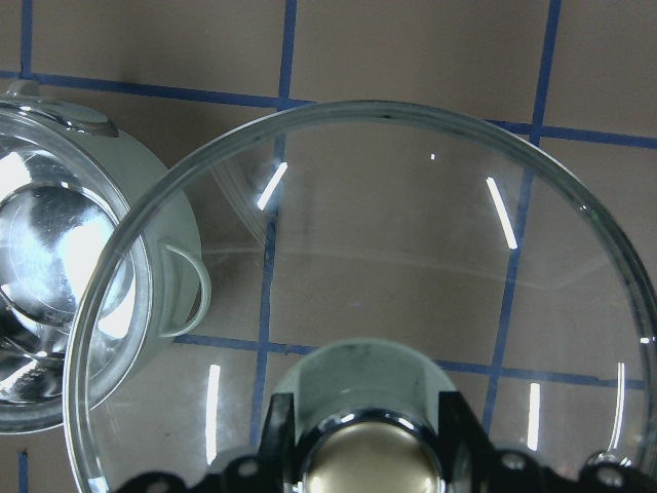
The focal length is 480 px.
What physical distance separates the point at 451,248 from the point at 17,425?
39.3cm

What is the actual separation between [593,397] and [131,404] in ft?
1.547

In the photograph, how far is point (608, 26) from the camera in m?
0.424

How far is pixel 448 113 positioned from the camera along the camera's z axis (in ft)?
0.617

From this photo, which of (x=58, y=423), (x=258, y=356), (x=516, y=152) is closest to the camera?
(x=516, y=152)

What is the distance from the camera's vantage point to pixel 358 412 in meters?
0.143

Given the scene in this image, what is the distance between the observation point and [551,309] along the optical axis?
1.535 ft

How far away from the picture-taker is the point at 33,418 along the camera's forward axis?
36.3cm

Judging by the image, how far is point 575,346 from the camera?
47.3cm

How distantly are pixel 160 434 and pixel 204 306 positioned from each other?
9.03 inches

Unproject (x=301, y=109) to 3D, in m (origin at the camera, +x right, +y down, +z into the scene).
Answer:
(-0.012, -0.054, 0.188)

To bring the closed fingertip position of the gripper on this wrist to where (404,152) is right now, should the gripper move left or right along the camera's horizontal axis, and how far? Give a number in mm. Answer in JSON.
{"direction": "right", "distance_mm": 55}

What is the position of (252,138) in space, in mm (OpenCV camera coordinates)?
(-31, -43, 190)

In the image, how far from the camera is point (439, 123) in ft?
0.621

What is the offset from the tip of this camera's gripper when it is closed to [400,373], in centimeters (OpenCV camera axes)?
(1.2, -1.5, 0.2)

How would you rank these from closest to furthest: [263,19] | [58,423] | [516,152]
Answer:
1. [516,152]
2. [58,423]
3. [263,19]

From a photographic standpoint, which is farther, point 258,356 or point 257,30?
point 258,356

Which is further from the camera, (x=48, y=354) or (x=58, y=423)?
(x=48, y=354)

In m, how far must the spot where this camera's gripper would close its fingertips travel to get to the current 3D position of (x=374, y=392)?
0.013

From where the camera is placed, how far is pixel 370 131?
430 millimetres

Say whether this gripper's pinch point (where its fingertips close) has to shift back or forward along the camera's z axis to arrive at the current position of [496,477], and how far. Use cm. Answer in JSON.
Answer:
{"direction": "back", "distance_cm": 5.4}

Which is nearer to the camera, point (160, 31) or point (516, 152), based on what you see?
point (516, 152)

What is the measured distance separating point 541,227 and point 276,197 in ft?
0.820

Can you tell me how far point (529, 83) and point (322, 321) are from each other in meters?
0.295

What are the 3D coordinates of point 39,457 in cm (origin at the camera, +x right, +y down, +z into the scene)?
(-31.1, 22.6, 50.7)

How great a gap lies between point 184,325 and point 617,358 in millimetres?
414

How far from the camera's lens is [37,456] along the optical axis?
507 mm
